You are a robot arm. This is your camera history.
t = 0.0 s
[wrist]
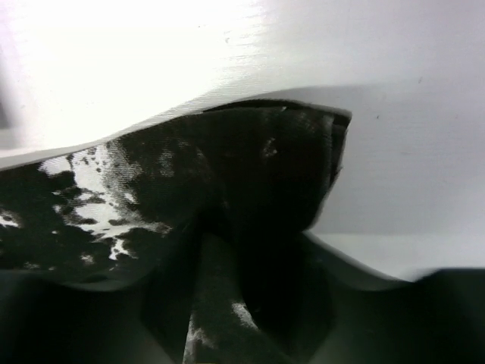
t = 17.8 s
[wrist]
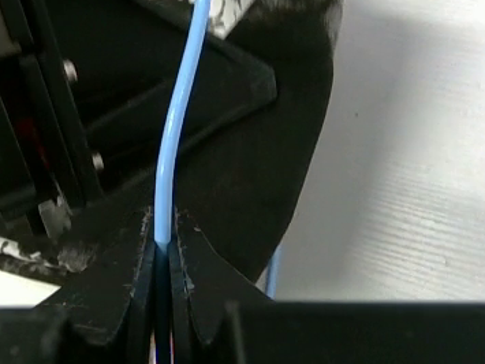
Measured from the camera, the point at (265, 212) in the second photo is 20.6 cm away.
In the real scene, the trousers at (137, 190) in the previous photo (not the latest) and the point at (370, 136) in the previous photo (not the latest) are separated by 10.4 cm, point to point.
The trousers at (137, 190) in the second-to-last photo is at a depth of 13.5 cm.
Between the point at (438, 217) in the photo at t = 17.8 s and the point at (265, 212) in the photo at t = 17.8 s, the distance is 13.0 cm.
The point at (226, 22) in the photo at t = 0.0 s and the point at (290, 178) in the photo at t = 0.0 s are 6.4 cm apart.
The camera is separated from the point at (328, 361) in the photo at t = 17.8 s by 3.3 cm.
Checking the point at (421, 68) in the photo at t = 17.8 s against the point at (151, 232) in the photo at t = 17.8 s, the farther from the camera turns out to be the point at (421, 68) in the photo at t = 17.8 s.
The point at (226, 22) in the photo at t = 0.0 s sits 11.1 cm from the camera.
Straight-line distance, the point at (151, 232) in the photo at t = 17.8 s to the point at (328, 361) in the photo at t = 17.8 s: 9.1 cm.
